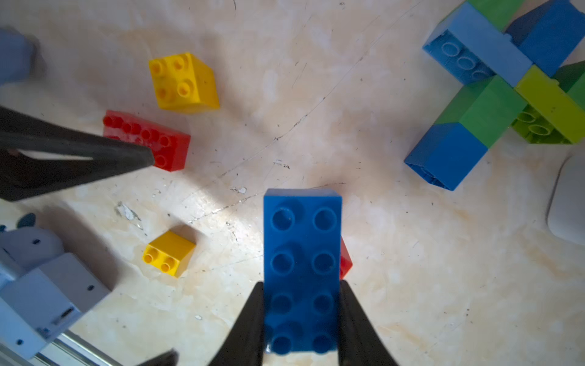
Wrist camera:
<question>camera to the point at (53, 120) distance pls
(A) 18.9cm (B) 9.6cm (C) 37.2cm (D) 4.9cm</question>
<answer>(A)</answer>
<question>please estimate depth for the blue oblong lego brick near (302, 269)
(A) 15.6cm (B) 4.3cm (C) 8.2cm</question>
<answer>(C)</answer>
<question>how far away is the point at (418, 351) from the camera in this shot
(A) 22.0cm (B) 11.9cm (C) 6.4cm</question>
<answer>(A)</answer>
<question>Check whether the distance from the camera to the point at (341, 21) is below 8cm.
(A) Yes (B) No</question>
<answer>(B)</answer>
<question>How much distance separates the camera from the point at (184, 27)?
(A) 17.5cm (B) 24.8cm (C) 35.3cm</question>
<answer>(A)</answer>
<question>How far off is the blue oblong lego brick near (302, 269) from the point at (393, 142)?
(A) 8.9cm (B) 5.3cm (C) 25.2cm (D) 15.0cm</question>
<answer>(D)</answer>
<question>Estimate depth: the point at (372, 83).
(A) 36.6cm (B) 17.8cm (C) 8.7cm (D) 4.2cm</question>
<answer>(B)</answer>
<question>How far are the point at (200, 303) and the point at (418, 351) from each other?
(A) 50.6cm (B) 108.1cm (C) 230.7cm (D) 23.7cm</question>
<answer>(D)</answer>
